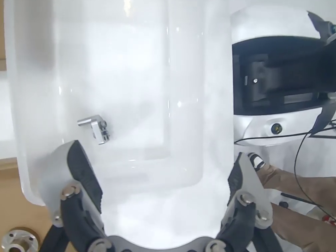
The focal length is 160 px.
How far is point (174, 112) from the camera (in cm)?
28.7
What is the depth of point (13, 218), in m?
0.238
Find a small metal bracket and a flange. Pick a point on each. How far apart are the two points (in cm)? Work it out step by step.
Small metal bracket: pixel (96, 129), depth ≈ 23.2 cm
Flange: pixel (16, 245), depth ≈ 23.7 cm
Gap across the image ≈ 22.7 cm
Depth gap = 23.7 − 23.2 = 0.5 cm
Distance = √(gap across the image² + depth gap²) = √(22.7² + 0.5²) = 22.7 cm
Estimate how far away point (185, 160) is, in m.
0.309
